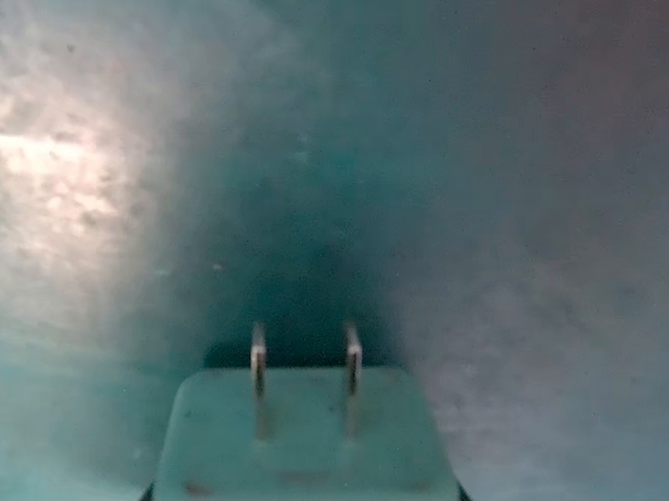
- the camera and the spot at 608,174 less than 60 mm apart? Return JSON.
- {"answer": false}
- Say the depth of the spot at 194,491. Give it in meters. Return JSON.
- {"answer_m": 0.065}
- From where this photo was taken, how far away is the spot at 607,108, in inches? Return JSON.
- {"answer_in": 3.2}
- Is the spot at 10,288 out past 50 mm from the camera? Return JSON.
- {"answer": true}
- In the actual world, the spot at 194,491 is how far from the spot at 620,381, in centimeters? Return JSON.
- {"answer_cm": 8.4}
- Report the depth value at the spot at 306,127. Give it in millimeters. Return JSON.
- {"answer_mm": 74}
